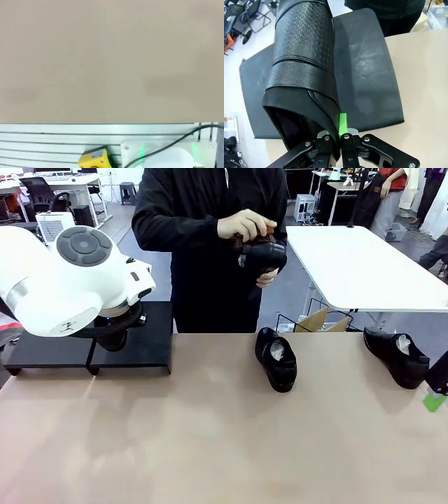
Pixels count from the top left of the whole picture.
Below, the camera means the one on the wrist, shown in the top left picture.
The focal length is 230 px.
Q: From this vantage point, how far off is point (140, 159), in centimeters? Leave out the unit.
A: 52.2
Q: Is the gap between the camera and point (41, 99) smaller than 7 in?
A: nope
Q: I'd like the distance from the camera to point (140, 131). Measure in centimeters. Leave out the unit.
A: 54.2
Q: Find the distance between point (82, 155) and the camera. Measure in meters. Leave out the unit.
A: 0.557
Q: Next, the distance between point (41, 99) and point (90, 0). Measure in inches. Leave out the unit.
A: 7.8
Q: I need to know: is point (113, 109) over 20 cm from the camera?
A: yep
